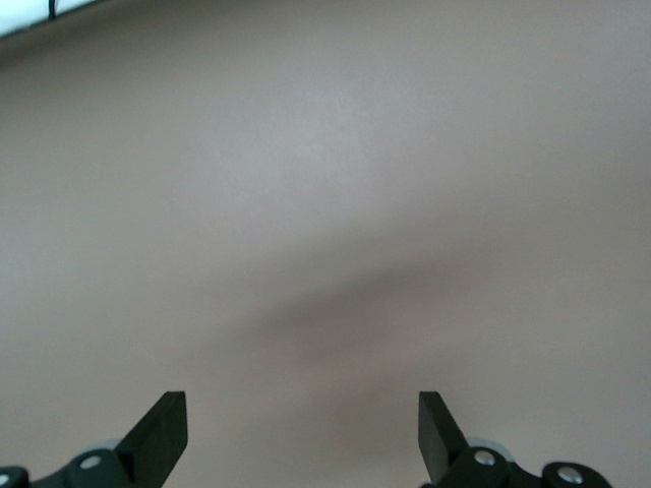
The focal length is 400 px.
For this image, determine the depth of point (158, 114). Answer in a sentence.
Measured from the camera, point (158, 114) is 49.2 cm away.
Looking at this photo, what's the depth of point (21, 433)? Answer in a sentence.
Along the camera's viewing axis, point (21, 433) is 56.3 cm out.
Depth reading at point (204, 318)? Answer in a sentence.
Looking through the camera, point (204, 318) is about 53.8 cm away.
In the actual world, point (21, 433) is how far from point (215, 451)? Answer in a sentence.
From point (21, 433) to point (215, 451) it is 27.7 cm.
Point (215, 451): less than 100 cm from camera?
Yes
